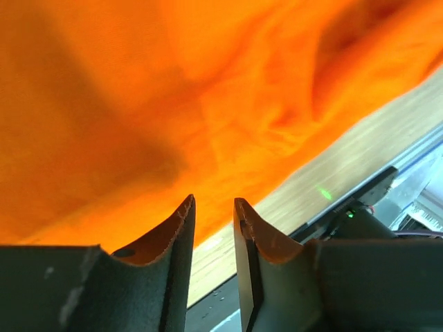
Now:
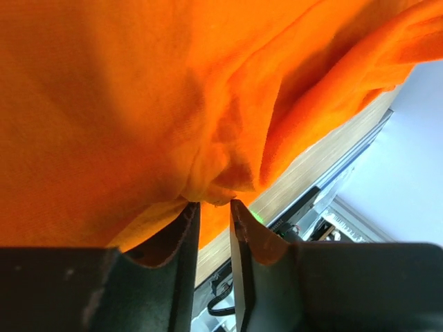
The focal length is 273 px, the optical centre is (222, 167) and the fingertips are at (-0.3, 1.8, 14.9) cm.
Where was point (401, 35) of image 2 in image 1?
out of view
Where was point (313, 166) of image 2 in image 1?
[386, 139]
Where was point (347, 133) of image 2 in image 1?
[426, 105]
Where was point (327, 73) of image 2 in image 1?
[381, 21]
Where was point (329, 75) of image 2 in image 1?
[383, 23]
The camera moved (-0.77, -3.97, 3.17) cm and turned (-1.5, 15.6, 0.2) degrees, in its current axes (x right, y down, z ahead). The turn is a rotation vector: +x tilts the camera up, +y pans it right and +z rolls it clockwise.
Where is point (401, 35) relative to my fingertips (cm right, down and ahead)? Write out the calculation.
Same point in image 1: out of view, so can't triangulate
Depth by eye ≈ 14.4 cm
Right of the camera ≈ 9.6 cm
Down from the camera ≈ -7.1 cm
Offset = (right, down, depth) - fingertips = (9.6, -7.1, 14.4) - (-0.3, 1.8, 14.9) = (9.9, -8.9, -0.5) cm
Is that point where the fingertips would close? no
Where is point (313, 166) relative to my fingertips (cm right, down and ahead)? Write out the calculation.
Same point in image 1: (386, 139)
Lens distortion: small
With the camera's turn undone = (386, 139) rotated by (1.5, -15.6, -0.2) degrees = (297, 135)
Shift in y = 135 - 166 = -31 px
Pixels from centre = 135 - 167 = -32 px
Depth = (focal length · move down - pixels from centre · move ahead) / shift = (273 · (-3.97) - (-32) · 3.17) / (-31) = (-1083.81 - (-101.44)) / (-31) = -982.37 / (-31) = 31.7 cm
Right of the camera ≈ 10.7 cm
Down from the camera ≈ -0.1 cm
Offset = (right, down, depth) - fingertips = (10.7, -0.1, 31.7) - (-0.3, 1.8, 14.9) = (11.0, -1.9, 16.8) cm
Is that point where the fingertips would close? no
